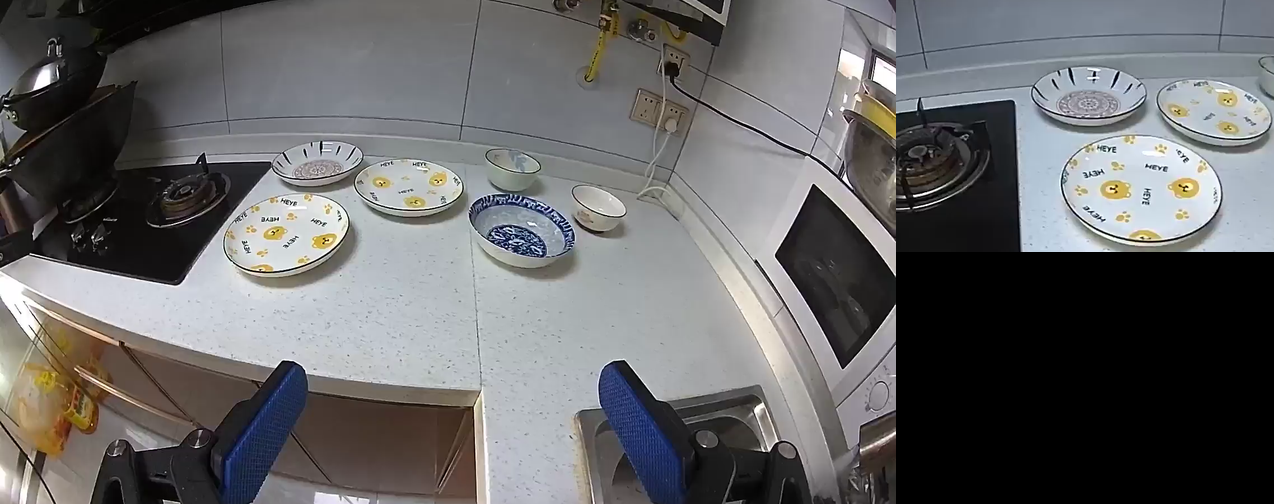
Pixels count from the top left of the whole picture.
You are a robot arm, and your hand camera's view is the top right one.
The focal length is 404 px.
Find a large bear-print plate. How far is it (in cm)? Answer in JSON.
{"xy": [1139, 188], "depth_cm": 50.8}
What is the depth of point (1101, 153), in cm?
55.2
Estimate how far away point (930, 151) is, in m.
0.573
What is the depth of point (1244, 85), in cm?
74.3
